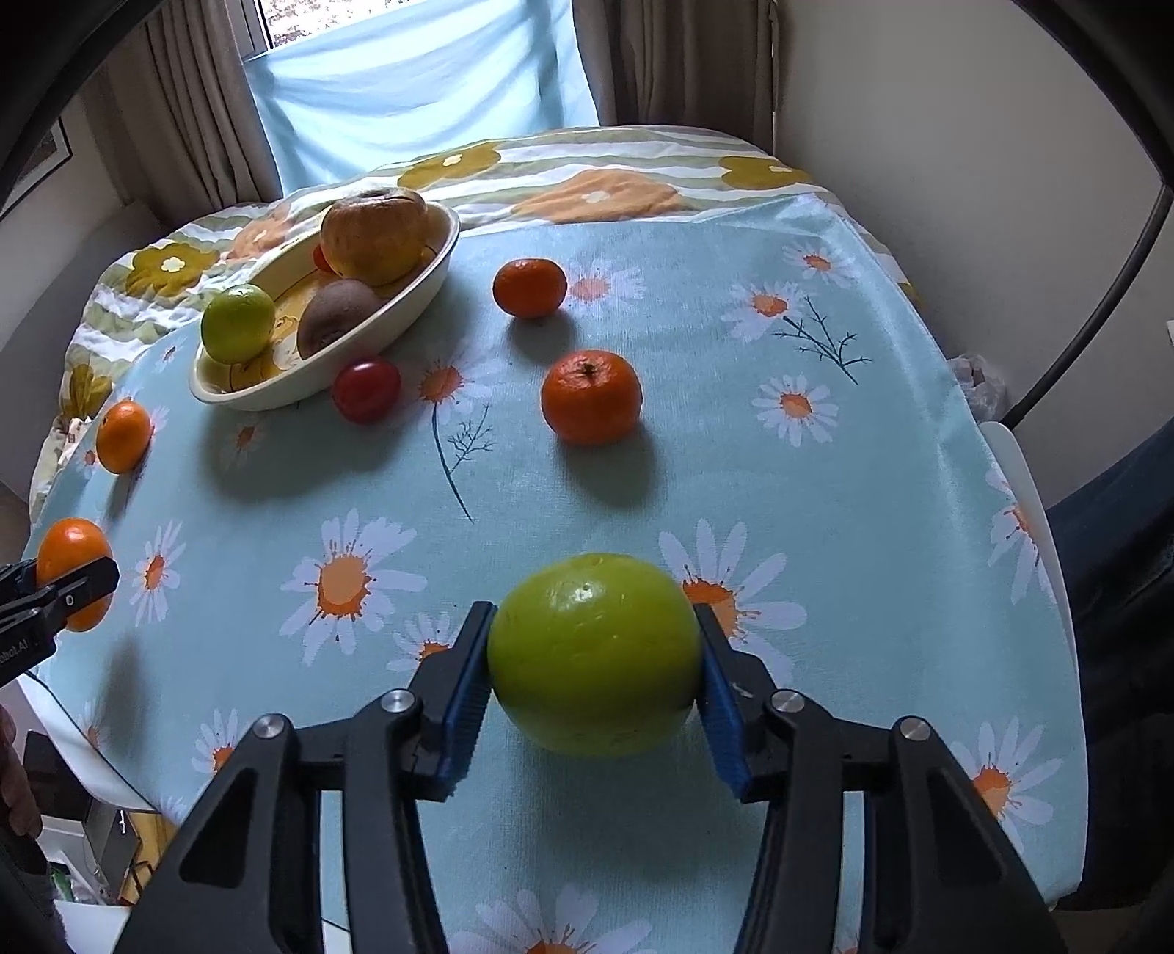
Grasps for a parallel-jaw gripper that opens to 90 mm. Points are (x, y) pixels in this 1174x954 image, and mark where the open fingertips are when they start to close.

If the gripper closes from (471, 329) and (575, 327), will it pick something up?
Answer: No

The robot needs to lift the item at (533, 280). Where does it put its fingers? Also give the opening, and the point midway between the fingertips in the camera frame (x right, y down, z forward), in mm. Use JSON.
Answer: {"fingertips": [[488, 302], [584, 304]], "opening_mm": 53, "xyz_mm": [-28, -102, 214]}

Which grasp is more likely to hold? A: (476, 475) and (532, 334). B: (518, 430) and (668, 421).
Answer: B

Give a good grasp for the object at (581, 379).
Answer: [[517, 423], [667, 404]]

